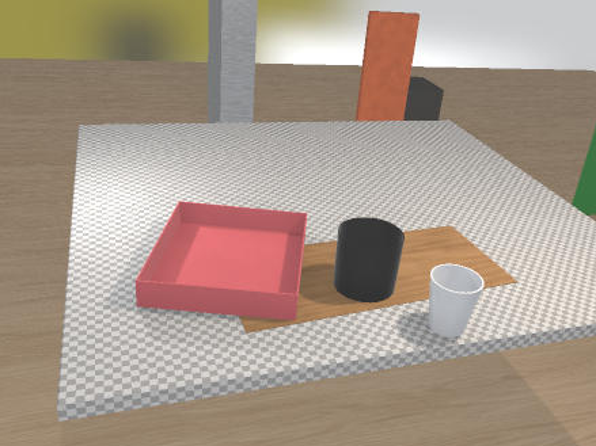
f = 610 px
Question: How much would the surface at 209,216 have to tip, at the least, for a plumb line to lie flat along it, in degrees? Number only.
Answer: 0

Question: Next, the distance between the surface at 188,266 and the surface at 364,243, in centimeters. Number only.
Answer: 29

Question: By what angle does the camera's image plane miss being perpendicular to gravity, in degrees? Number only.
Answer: 62

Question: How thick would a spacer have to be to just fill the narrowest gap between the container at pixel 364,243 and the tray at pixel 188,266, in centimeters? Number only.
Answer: 5

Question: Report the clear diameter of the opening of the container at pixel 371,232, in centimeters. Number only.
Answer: 10

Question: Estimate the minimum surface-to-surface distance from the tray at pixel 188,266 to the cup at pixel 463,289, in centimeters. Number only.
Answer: 19

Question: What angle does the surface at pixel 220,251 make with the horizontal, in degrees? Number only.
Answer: 0

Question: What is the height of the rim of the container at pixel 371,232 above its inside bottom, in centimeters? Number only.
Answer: 9

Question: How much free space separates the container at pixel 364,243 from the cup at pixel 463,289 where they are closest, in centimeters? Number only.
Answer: 6

